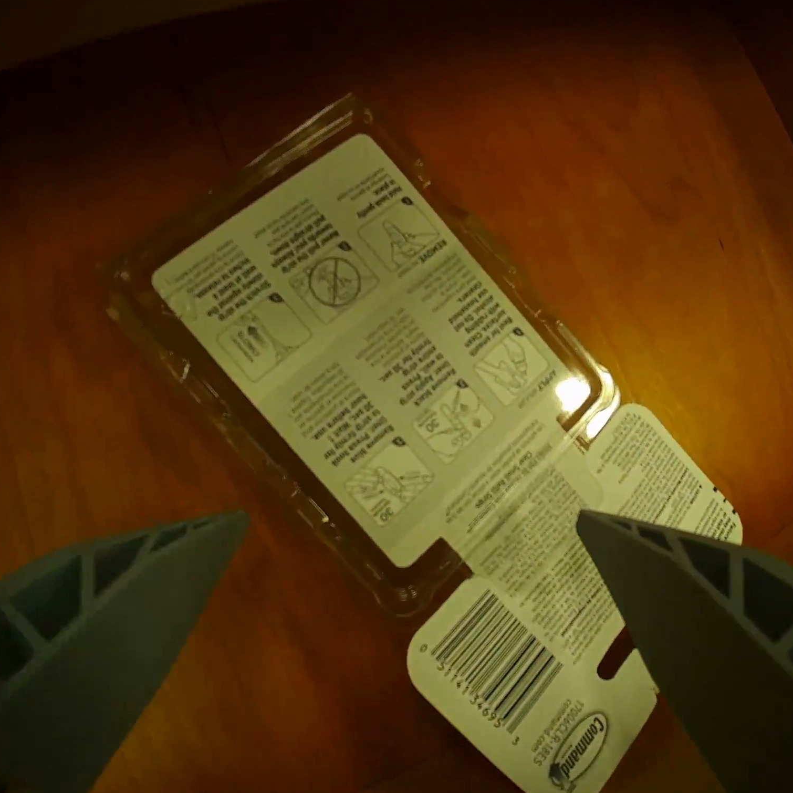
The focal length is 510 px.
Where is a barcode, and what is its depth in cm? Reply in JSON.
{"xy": [504, 669], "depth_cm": 11.7}
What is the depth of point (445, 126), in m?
0.171
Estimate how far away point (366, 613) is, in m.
0.145
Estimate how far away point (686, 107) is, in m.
0.202
